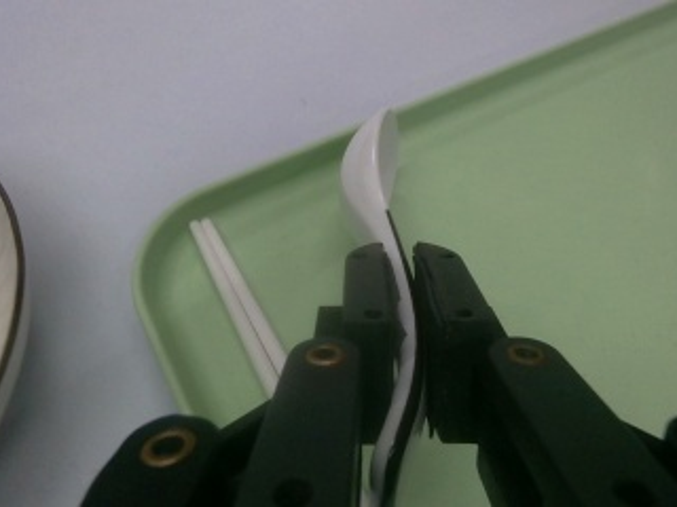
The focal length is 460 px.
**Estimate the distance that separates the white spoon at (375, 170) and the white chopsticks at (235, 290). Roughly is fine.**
The white chopsticks at (235, 290) lies at a distance from the white spoon at (375, 170) of about 6 centimetres.

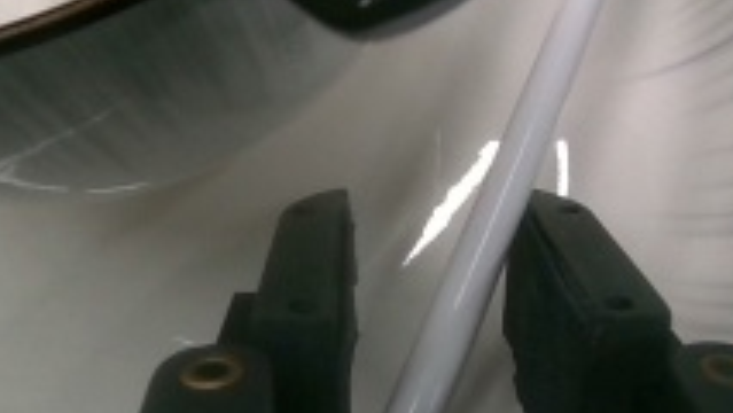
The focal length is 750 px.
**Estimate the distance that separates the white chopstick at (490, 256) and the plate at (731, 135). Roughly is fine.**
The plate at (731, 135) lies at a distance from the white chopstick at (490, 256) of about 5 centimetres.

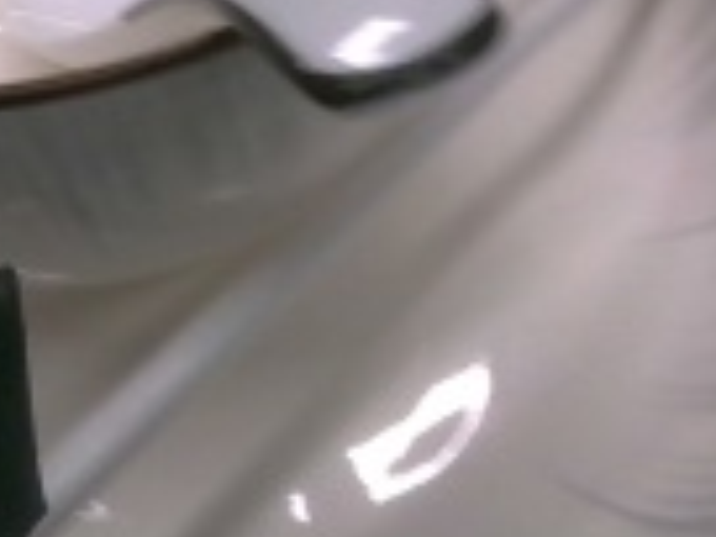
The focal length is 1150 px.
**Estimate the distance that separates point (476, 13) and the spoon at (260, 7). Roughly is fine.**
The spoon at (260, 7) lies at a distance from point (476, 13) of about 2 centimetres.

